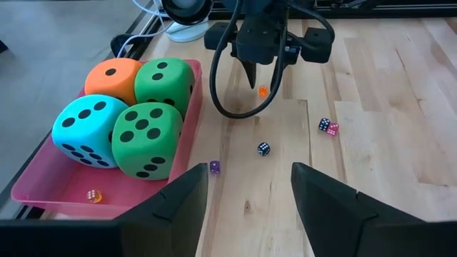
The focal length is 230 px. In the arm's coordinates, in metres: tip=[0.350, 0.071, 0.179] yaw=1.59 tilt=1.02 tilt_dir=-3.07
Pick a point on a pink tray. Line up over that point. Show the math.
Pink tray: at (43, 182)
Going straight down, the gripper lands at: (256, 253)
Gap right in the picture: about -0.279 m
Gap up in the picture: about 0.084 m
Picture right, in the arm's axes = (cos(yaw), sin(yaw)) = (cos(1.59), sin(1.59)) = (-0.019, 1.000)
Picture up, in the arm's axes = (-sin(yaw), cos(yaw)) = (-1.000, -0.019)
Move = gap right * picture right + gap up * picture up = -0.279 * (-0.019, 1.000) + 0.084 * (-1.000, -0.019) = (-0.079, -0.281) m
New position = tip + move = (0.350, 0.071) + (-0.079, -0.281) = (0.271, -0.210) m
Distance to move = sqrt((-0.079)^2 + (-0.281)^2) = 0.292 m
Lined up already (within 0.02 m)? 0.292 >= 0.02, so no
